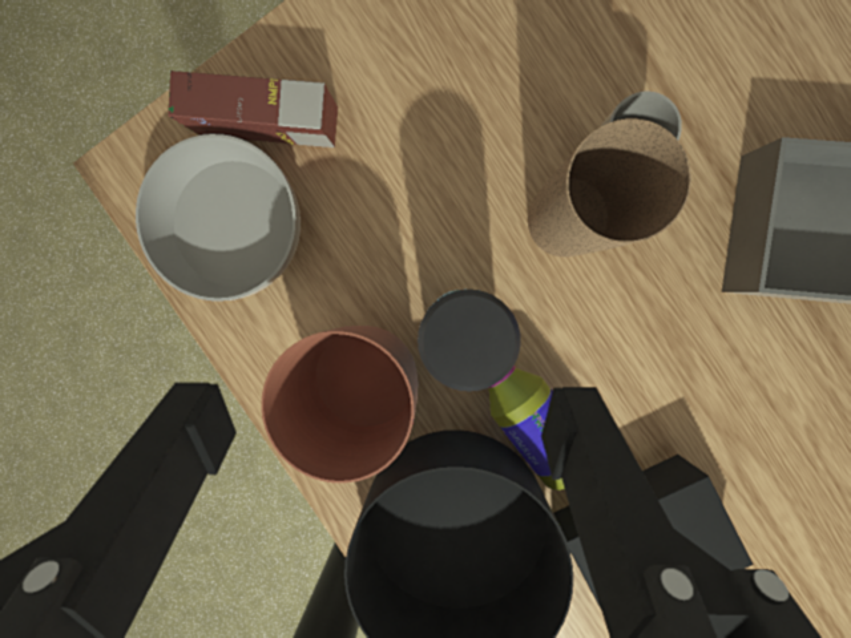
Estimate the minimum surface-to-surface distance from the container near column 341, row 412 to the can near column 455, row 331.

0.016 metres

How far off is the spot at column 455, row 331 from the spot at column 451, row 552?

0.249 metres

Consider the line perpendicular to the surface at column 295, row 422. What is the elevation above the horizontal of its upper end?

2°

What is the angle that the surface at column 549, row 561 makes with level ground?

90°

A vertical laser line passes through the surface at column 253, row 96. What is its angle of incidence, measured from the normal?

0°

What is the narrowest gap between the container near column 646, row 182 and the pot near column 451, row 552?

0.176 metres

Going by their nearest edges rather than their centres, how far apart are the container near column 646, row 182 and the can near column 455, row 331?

0.065 metres

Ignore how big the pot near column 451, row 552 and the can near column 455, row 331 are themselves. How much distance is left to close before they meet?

0.066 metres

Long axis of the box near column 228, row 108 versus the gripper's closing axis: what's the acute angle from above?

5°

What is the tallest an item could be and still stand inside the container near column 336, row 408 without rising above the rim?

0.102 metres

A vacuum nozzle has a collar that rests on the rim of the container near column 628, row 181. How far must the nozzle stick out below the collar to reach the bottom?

0.118 metres

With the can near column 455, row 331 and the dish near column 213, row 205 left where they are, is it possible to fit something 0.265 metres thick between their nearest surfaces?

no

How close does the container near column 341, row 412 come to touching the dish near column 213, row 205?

0.065 metres

